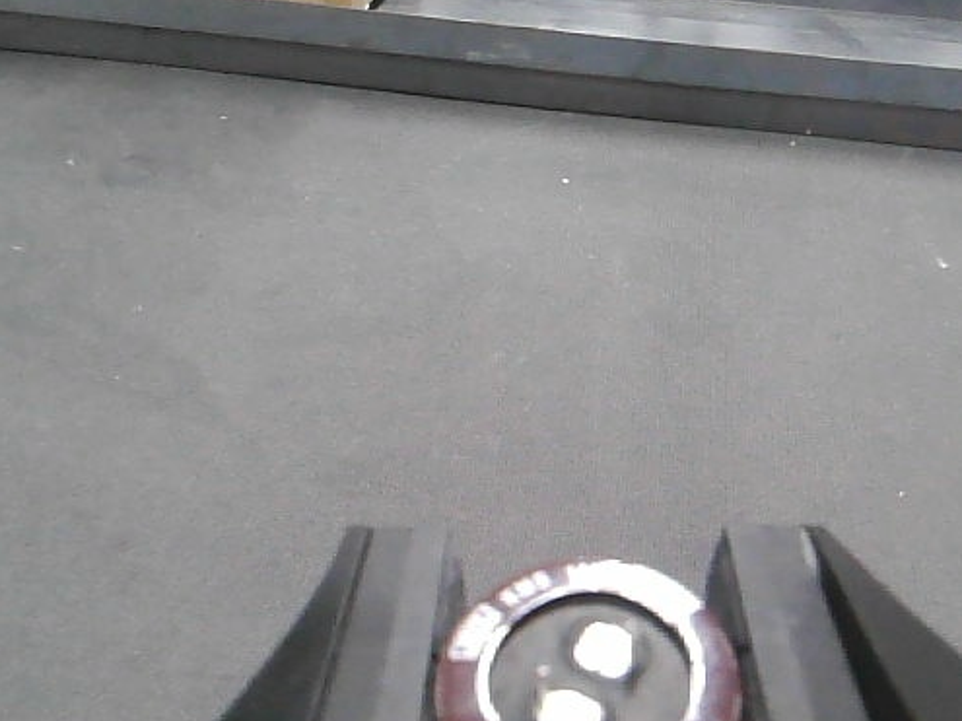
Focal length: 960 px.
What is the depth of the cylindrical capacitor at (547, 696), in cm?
8.6
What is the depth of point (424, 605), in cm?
9.7
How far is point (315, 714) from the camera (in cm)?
8.2
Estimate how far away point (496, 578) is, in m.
0.500
